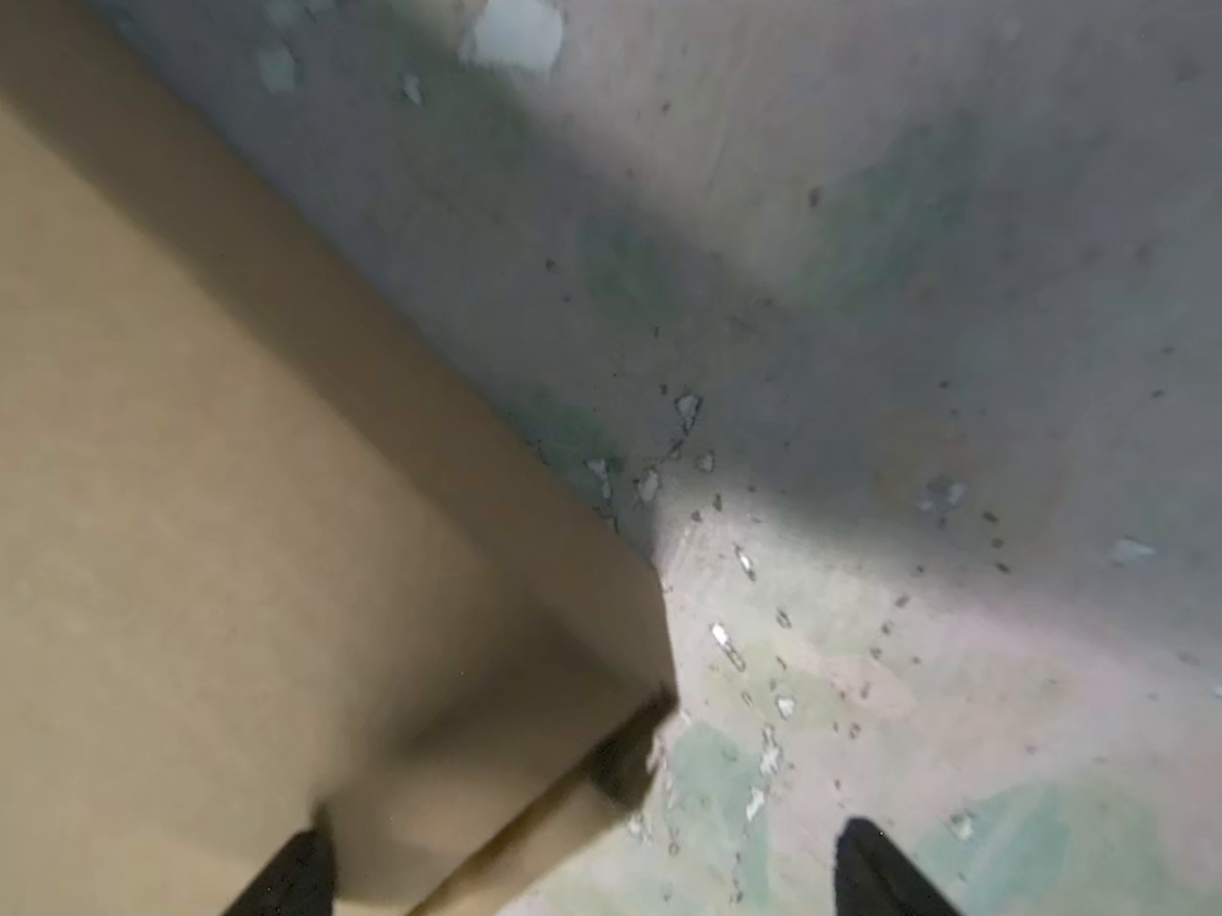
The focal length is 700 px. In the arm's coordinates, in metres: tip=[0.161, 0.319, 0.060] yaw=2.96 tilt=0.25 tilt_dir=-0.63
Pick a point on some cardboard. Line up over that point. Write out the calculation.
Cardboard: at (62, 553)
Spot straight below the gripper: (570, 854)
Offset right in the image ≈ -0.067 m
Offset up in the image ≈ 0.038 m
Image right, in the arm's axes = (cos(yaw), sin(yaw)) = (cos(2.96), sin(2.96)) = (-0.984, 0.181)
Image up, in the arm's axes = (-sin(yaw), cos(yaw)) = (-0.181, -0.984)
Move = offset right × image right + offset up × image up = -0.067 × (-0.984, 0.181) + 0.038 × (-0.181, -0.984) = (0.059, -0.050) m
New position = tip + move = (0.161, 0.319) + (0.059, -0.050) = (0.220, 0.269) m
Length of the move = √(0.059² + (-0.050)²) = 0.077 m
Lined up before the move (within 0.02 m)? 0.077 ≥ 0.02, so no
